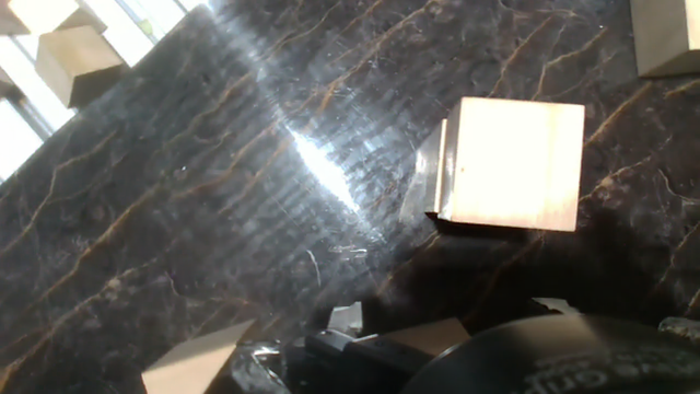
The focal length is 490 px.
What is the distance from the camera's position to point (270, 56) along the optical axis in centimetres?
29.7

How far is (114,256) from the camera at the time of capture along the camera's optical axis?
0.973 ft

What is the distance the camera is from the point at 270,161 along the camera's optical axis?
296mm

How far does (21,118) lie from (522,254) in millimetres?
314

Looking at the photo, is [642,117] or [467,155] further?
[642,117]

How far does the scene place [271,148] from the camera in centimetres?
29.6

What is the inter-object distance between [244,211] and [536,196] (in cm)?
17.0

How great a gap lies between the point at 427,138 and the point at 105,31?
8.14 inches

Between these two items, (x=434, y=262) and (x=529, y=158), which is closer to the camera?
(x=529, y=158)

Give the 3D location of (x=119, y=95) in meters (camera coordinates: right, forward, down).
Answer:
(-0.142, 0.298, -0.063)

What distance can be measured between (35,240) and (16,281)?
27 mm

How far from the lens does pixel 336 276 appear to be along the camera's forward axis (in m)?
0.294

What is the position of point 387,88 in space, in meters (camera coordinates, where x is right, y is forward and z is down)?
(0.018, 0.296, -0.067)

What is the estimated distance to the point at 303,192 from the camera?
295mm

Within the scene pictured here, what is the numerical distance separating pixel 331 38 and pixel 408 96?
0.189ft

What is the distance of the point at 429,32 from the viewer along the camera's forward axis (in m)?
0.296

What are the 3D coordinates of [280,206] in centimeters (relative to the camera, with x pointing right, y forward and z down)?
(-4.6, 29.5, 0.3)

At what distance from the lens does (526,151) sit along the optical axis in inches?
7.76

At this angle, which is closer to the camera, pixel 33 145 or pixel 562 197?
pixel 562 197

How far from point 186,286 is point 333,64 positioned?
0.159m

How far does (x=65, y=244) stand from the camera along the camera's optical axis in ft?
0.975
